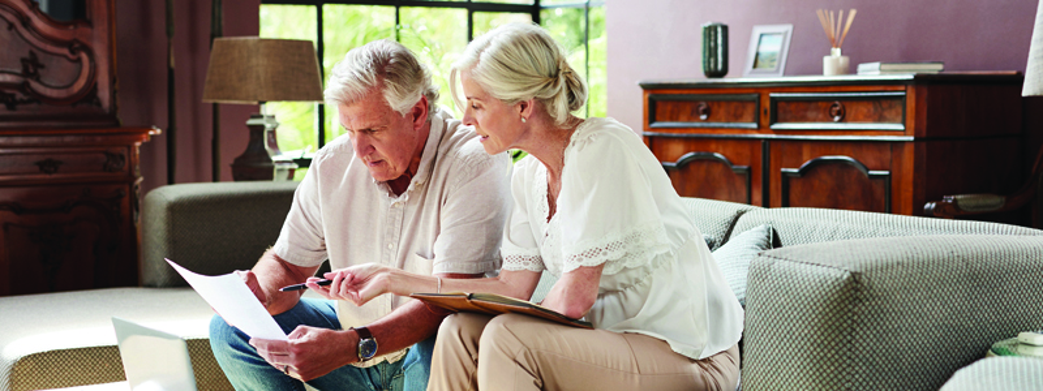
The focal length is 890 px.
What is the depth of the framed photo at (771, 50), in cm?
393.9
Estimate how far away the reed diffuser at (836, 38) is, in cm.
372.7
